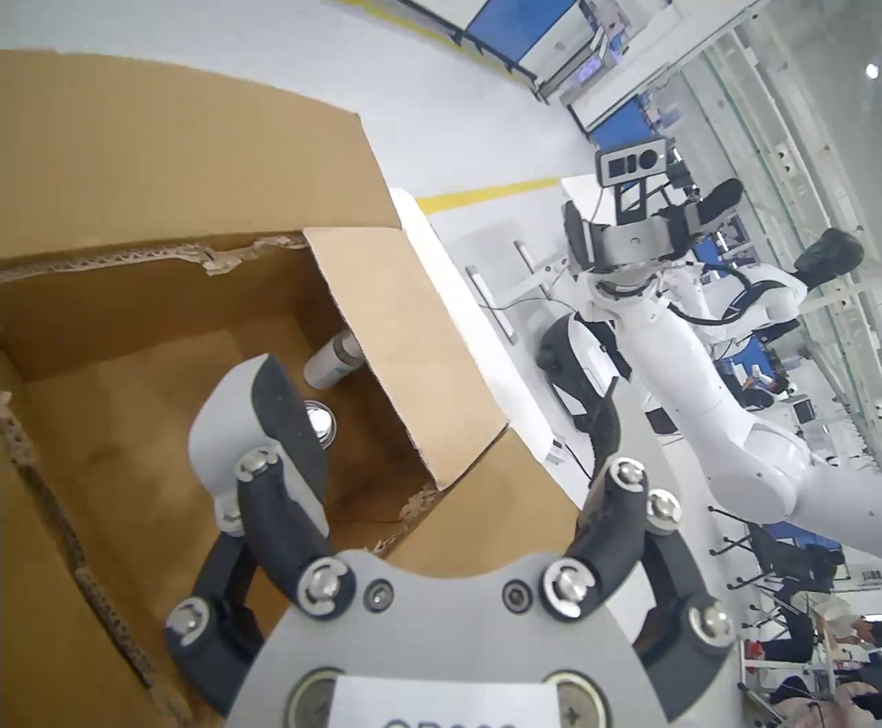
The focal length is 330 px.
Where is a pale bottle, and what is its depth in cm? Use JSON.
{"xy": [331, 359], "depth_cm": 33.8}
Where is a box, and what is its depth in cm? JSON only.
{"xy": [171, 171], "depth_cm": 19.2}
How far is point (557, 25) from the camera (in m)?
3.738
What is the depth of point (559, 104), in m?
5.170
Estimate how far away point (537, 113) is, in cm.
420.7
